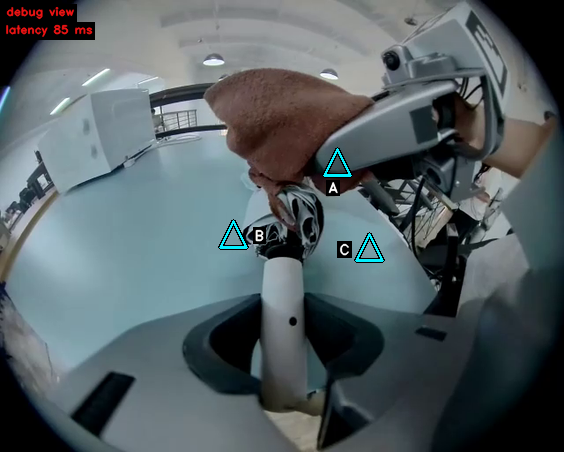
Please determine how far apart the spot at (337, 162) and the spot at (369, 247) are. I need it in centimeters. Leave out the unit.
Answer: 15.3
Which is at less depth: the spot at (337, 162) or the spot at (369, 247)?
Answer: spot at (337, 162)
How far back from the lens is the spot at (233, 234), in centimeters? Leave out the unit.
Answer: 15.2
